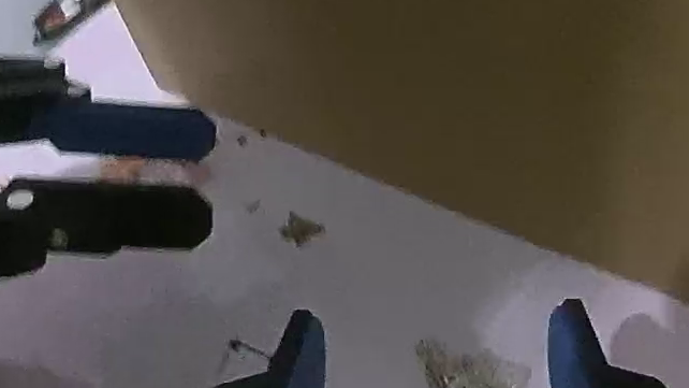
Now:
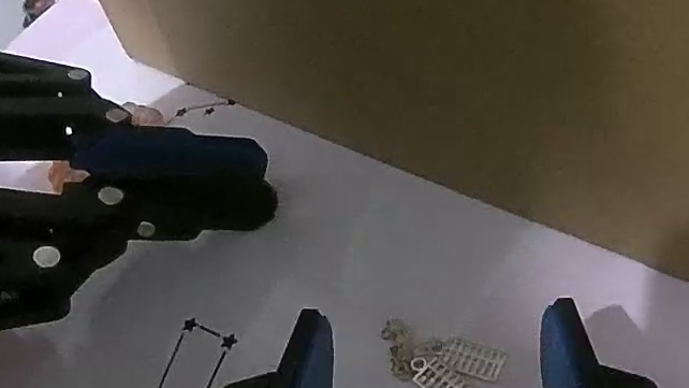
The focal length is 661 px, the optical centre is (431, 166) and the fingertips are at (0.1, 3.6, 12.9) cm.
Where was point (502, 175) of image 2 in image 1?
[512, 206]
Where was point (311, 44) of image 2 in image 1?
[339, 84]
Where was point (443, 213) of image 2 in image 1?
[463, 238]
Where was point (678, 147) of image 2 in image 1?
[676, 186]
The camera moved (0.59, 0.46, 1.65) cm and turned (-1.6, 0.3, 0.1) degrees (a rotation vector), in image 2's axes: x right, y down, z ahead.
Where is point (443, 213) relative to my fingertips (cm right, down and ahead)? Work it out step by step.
Match in image 1: (463, 238)
Lens distortion: too large to triangulate
Depth by eye ≈ 18.4 cm
Right of the camera = (x - centre x) × depth / focal length = (443 - 431) × 18.4 / 661 = 0.3 cm
Down from the camera = (y - centre y) × depth / focal length = (213 - 166) × 18.4 / 661 = 1.3 cm
Offset = (right, down, depth) - fingertips = (0.3, 1.3, 18.4) - (0.1, 3.6, 12.9) = (0.2, -2.3, 5.5) cm
Would closing now pinch that exact spot? no
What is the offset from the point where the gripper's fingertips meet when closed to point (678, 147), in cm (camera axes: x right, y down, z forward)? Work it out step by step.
Match in image 1: (676, 186)
Lens distortion: too large to triangulate
Depth by eye ≈ 12.0 cm
Right of the camera ≈ 4.7 cm
Down from the camera ≈ -0.4 cm
Offset = (right, down, depth) - fingertips = (4.7, -0.4, 12.0) - (0.1, 3.6, 12.9) = (4.6, -4.0, -0.9) cm
Would closing now pinch that exact spot? no
